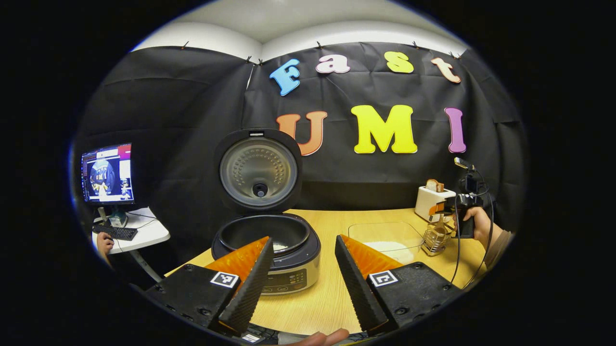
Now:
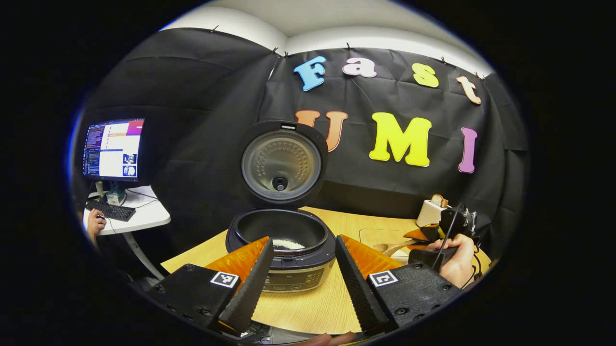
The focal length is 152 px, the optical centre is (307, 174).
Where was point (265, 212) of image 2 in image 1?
[249, 219]
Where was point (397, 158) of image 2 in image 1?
[383, 149]
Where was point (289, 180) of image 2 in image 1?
[268, 185]
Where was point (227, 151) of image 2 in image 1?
[217, 164]
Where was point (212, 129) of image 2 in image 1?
[199, 144]
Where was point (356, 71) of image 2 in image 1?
[329, 68]
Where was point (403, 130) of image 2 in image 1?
[384, 120]
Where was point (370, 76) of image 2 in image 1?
[344, 71]
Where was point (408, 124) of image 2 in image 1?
[388, 113]
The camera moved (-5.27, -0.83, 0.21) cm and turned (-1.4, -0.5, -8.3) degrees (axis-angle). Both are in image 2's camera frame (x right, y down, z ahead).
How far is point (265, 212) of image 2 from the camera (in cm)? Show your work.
Same point in image 1: (249, 219)
Lens distortion: too large to triangulate
Estimated depth ≈ 34.8 cm
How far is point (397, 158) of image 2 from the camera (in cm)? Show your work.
Same point in image 1: (383, 149)
Lens distortion: too large to triangulate
Estimated depth ≈ 67.4 cm
